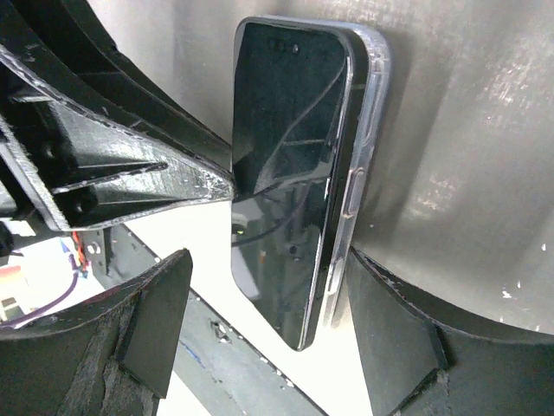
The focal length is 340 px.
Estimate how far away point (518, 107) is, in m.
0.103
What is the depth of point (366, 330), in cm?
11.5
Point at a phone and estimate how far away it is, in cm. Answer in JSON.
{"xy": [308, 97], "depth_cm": 11.9}
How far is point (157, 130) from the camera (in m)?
0.148
